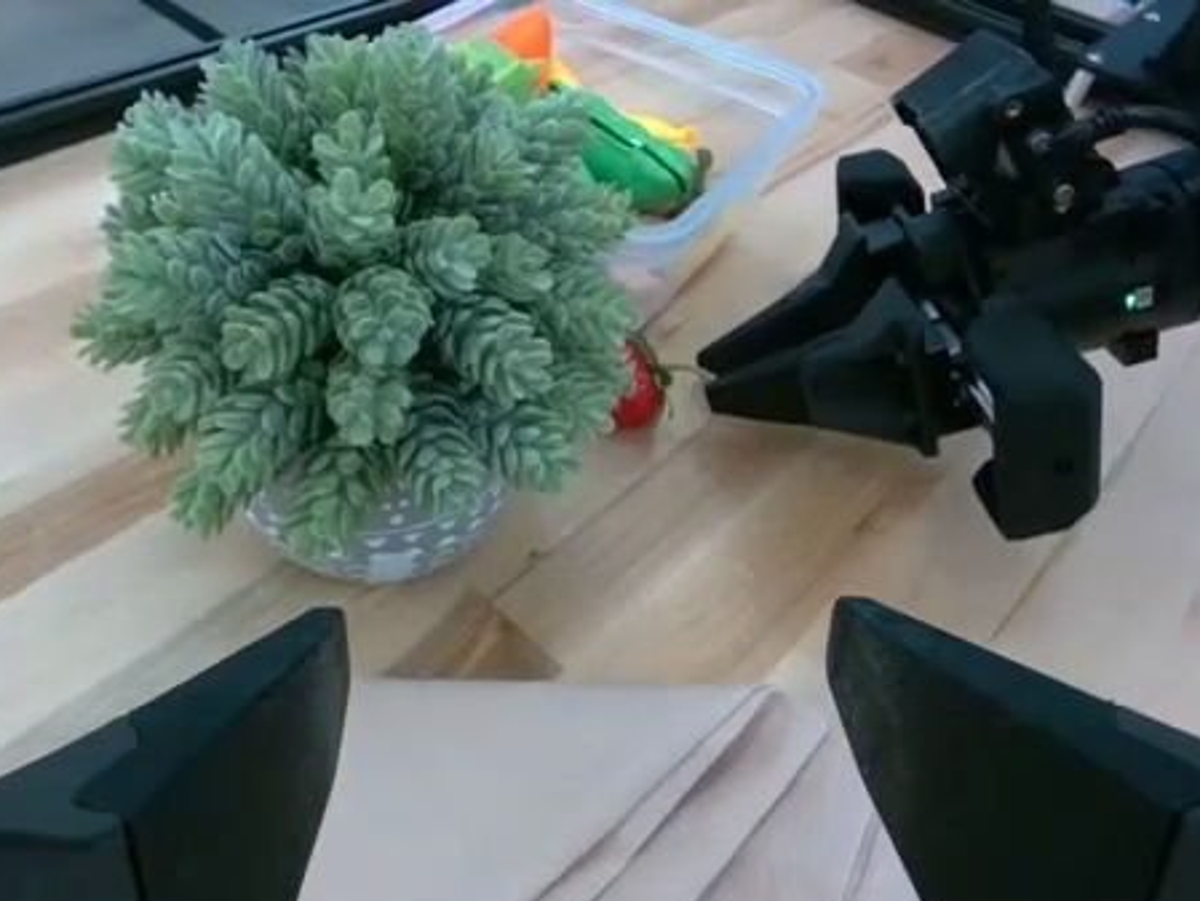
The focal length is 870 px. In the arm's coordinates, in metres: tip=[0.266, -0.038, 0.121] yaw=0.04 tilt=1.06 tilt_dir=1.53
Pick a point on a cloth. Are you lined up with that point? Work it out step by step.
Cloth: pixel (525, 800)
Going straight down, the gripper lands at: (484, 895)
Offset right in the picture ≈ 0.009 m
Offset up in the picture ≈ 0.022 m
Picture right, in the arm's axes = (cos(yaw), sin(yaw)) = (cos(0.04), sin(0.04)) = (0.999, 0.040)
Picture up, in the arm's axes = (-sin(yaw), cos(yaw)) = (-0.040, 0.999)
Move = offset right × picture right + offset up × picture up = 0.009 × (0.999, 0.040) + 0.022 × (-0.040, 0.999) = (0.008, 0.022) m
New position = tip + move = (0.266, -0.038) + (0.008, 0.022) = (0.274, -0.016) m
Length of the move = √(0.008² + 0.022²) = 0.023 m
Lined up (within 0.02 m)? 0.023 ≥ 0.02, so no
